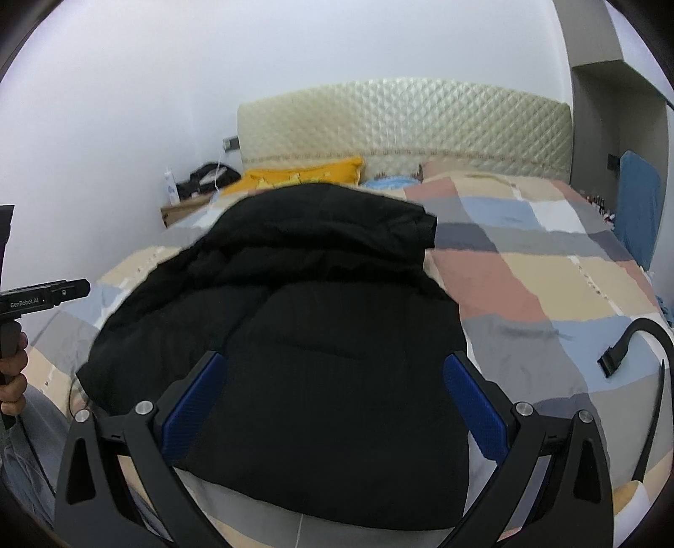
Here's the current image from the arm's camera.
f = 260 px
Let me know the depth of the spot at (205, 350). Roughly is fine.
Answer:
0.28 m
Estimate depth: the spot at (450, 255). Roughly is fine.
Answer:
0.53 m
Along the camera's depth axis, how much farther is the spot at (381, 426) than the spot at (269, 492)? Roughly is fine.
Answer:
0.05 m
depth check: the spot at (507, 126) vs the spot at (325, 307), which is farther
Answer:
the spot at (507, 126)
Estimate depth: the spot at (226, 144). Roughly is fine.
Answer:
1.40 m
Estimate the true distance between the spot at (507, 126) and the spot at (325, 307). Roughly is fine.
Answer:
1.14 m
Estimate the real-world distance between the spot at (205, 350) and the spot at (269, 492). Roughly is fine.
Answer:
0.19 m
